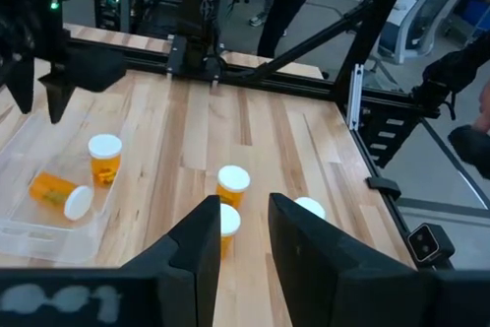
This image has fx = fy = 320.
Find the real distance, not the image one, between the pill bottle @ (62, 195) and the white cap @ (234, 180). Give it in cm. About 22.7cm
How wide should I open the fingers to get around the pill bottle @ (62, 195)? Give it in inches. About 1.5in
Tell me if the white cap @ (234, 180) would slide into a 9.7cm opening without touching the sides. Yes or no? Yes
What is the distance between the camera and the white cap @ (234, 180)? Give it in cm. About 44.0cm
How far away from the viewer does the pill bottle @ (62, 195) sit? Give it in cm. About 41.1cm
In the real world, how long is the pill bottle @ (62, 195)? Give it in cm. About 8.0cm
